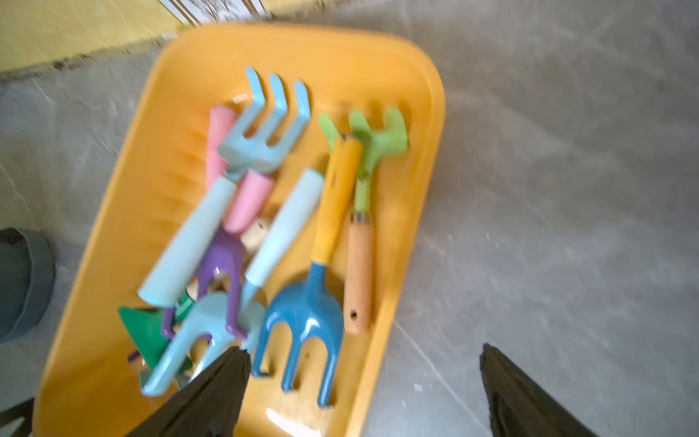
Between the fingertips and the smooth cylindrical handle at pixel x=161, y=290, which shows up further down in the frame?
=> The fingertips.
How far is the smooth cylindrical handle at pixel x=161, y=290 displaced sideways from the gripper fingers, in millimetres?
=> 149 millimetres to the left.
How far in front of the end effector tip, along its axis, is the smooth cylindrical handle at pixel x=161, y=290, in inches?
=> 3.2 inches.
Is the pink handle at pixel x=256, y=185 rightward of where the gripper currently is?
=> No.
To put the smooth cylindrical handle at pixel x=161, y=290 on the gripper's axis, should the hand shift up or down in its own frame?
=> Down.
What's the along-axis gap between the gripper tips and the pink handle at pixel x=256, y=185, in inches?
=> 5.8 inches.
